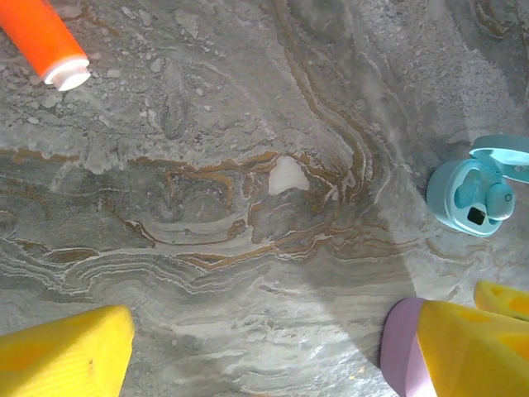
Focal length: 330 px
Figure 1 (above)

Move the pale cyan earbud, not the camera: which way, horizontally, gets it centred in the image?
left
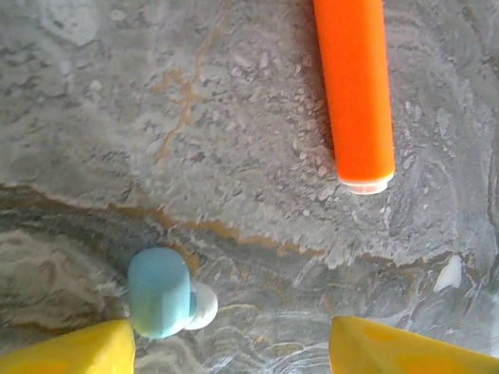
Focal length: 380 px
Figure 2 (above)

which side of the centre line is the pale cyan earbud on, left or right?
left
